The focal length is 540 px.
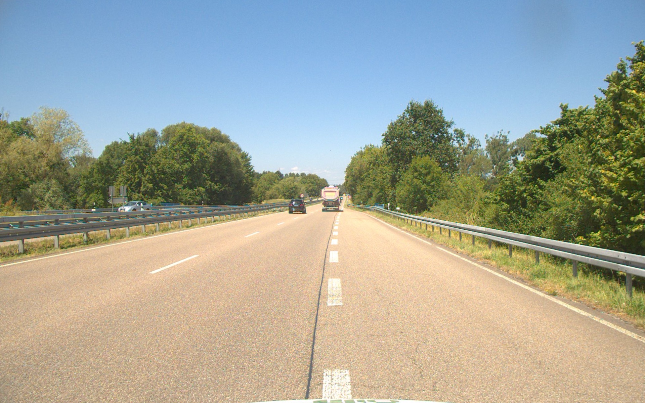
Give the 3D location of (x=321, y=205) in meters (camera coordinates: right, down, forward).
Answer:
(-0.85, 1.01, 78.69)

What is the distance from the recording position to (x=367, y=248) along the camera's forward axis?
18.1 meters

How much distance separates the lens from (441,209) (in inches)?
1555

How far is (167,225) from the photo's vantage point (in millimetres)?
31061

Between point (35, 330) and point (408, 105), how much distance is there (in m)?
57.0

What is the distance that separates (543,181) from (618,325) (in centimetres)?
1157

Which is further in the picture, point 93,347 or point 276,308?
point 276,308

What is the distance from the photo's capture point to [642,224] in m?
9.60

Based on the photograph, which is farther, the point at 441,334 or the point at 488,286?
the point at 488,286

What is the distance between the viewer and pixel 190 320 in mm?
6948

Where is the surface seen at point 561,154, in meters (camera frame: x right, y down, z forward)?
(6.72, -1.19, 15.58)

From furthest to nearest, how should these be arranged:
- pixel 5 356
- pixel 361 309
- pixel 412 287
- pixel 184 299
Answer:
pixel 412 287 > pixel 184 299 > pixel 361 309 > pixel 5 356

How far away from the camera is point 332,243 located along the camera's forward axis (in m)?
20.0

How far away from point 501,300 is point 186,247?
38.0 ft

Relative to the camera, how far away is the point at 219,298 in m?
8.50

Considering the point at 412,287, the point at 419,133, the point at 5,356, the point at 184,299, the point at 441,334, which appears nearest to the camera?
the point at 5,356

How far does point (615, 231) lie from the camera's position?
1138 centimetres

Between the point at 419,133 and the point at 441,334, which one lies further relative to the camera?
the point at 419,133

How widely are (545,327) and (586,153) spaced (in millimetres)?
7243

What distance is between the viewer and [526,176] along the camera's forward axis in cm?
1993

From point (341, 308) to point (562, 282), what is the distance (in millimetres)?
4660

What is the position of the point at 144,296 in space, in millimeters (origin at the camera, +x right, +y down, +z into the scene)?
(-2902, 1485, 8598)

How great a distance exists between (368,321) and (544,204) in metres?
12.1
